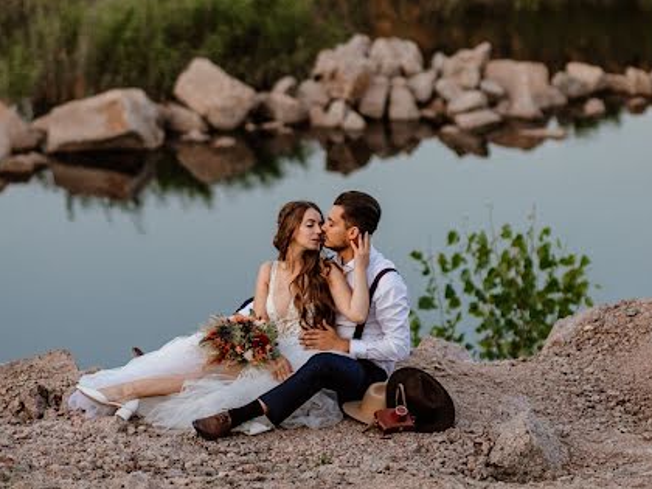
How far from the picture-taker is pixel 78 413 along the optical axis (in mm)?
9112

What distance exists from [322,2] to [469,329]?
11370 millimetres

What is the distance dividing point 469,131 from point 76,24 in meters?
5.09

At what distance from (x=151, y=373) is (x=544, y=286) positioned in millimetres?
4283

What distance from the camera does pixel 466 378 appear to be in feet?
31.7

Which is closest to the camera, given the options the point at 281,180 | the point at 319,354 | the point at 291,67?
the point at 319,354

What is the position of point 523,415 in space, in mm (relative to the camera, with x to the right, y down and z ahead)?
(979, 844, 8496)

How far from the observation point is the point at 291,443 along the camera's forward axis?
28.2 ft

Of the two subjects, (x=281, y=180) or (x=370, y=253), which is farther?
(x=281, y=180)

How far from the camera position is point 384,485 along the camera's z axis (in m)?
7.80

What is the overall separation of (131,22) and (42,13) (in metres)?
1.79

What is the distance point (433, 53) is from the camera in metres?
21.4

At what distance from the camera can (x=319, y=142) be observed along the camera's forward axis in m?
18.6

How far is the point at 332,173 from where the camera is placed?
17.5 meters

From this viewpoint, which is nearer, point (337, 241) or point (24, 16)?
point (337, 241)

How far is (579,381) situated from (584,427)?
72 centimetres

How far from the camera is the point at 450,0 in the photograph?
2383 cm

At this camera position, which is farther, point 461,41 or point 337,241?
point 461,41

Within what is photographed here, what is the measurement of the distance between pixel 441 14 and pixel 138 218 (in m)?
8.24

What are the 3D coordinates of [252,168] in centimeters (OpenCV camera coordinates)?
(-76, -78, 1770)

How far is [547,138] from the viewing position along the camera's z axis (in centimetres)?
1853

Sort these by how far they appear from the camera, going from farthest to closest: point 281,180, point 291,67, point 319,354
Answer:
point 291,67 > point 281,180 > point 319,354

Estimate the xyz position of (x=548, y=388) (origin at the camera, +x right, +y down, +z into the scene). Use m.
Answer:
(1.27, 0.82, 9.80)
